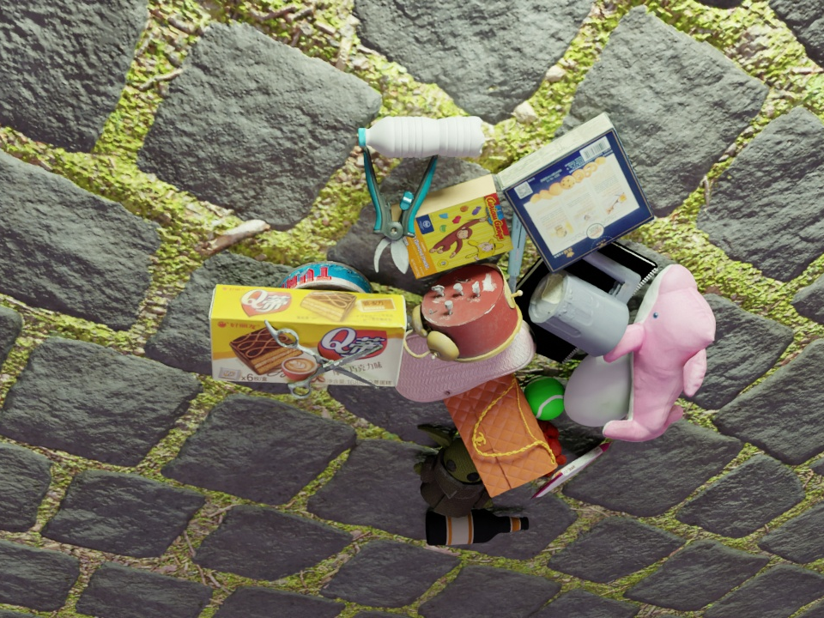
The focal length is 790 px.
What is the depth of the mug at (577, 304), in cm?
102.4
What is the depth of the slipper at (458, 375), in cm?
108.2
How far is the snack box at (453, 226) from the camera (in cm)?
95.4
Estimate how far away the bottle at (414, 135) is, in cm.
86.4
